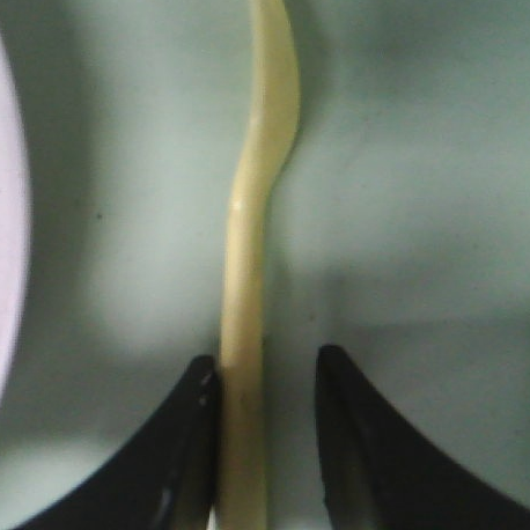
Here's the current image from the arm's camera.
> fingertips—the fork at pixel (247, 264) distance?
3cm
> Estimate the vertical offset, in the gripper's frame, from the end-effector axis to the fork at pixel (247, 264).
up 3cm
